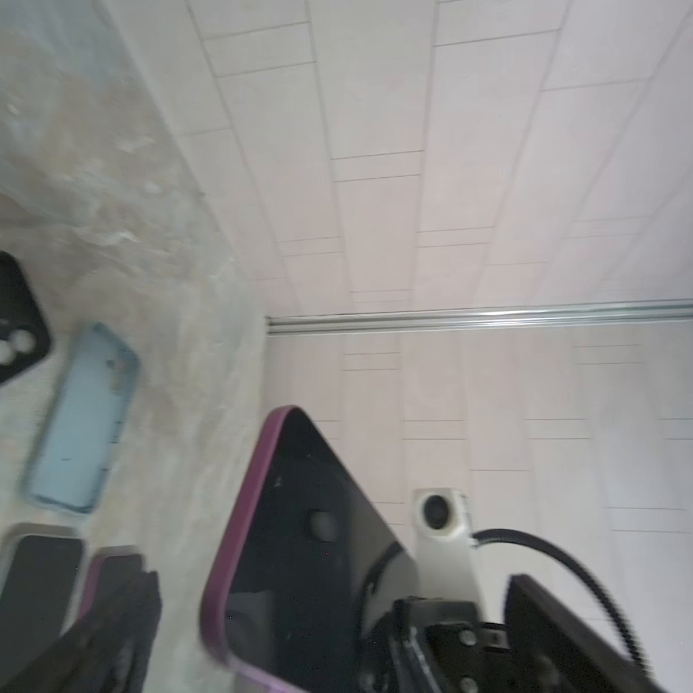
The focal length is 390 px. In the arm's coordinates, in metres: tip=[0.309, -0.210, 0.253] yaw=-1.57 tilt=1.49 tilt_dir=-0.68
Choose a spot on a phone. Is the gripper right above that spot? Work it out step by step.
Phone: pixel (304, 540)
Going straight down, the gripper lands at: (214, 593)
Offset right in the image ≈ 0.044 m
Offset up in the image ≈ 0.012 m
Image right, in the arm's axes = (cos(yaw), sin(yaw)) = (cos(-1.57), sin(-1.57)) = (0.001, -1.000)
Image up, in the arm's axes = (-sin(yaw), cos(yaw)) = (1.000, 0.001)
Move = offset right * image right + offset up * image up = 0.044 * (0.001, -1.000) + 0.012 * (1.000, 0.001) = (0.012, -0.044) m
New position = tip + move = (0.309, -0.210) + (0.012, -0.044) = (0.321, -0.254) m
Distance to move = sqrt(0.012^2 + (-0.044)^2) = 0.046 m
Lined up (within 0.02 m)? 0.046 >= 0.02, so no
